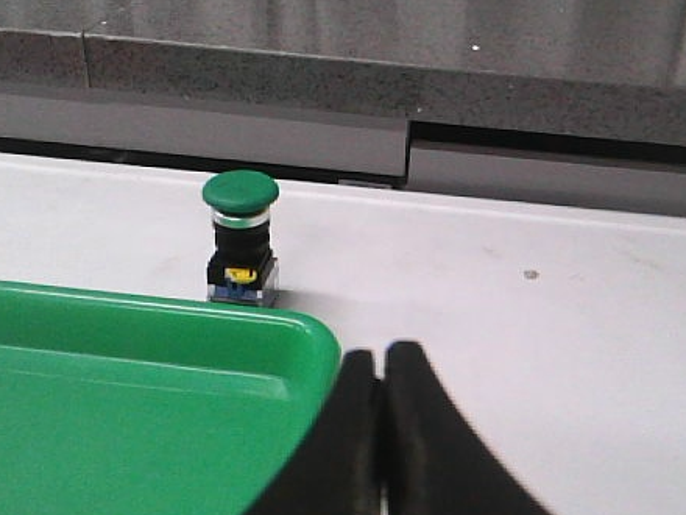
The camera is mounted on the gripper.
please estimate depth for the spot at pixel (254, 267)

The spot at pixel (254, 267) has a depth from the camera of 0.398 metres.

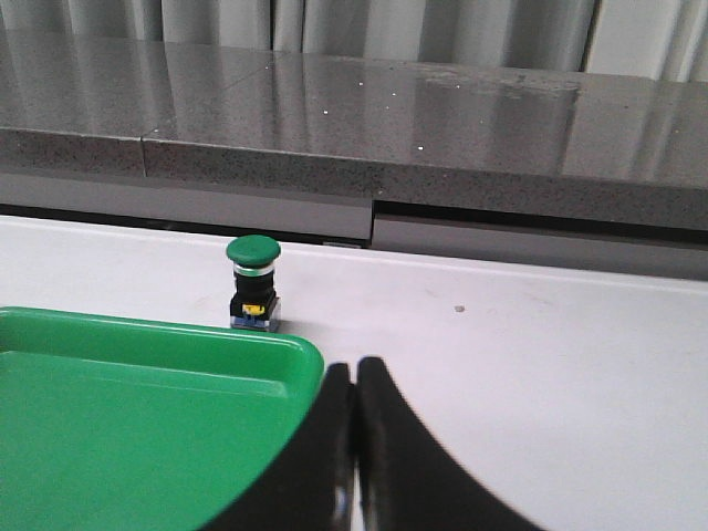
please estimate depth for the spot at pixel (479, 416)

The spot at pixel (479, 416) has a depth from the camera of 0.359 metres.

